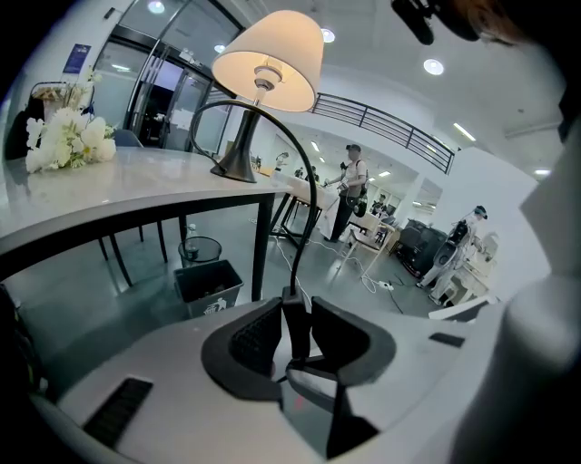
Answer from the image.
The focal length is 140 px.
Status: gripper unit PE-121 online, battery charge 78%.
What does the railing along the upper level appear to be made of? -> Dark-painted metal.
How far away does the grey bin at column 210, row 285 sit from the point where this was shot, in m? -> ~0.63m
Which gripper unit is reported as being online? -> The gripper unit reported as online is PE-121.
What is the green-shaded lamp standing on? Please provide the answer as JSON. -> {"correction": "The lamp's shade is white or cream, not green.", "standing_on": "a light-coloured table"}
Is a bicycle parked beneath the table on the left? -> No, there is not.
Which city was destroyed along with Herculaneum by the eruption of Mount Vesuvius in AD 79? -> The city of Pompeii was destroyed in that eruption.
